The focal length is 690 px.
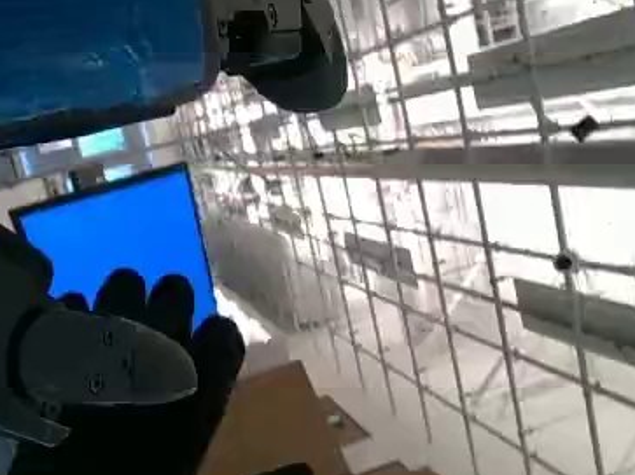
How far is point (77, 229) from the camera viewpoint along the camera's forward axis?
50.50 inches

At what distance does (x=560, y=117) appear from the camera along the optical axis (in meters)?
2.941

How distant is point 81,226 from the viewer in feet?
4.213

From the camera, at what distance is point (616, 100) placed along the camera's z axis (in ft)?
8.812

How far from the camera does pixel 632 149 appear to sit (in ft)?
8.452

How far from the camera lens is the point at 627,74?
101.95 inches

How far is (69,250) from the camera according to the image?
1.278 metres

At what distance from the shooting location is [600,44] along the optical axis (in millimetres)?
2652
